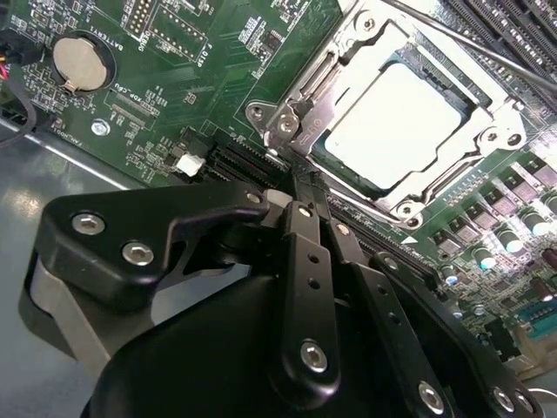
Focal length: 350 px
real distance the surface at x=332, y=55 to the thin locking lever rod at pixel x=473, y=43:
5 centimeters
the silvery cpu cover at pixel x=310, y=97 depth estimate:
13 centimeters
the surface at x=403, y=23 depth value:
12 centimeters
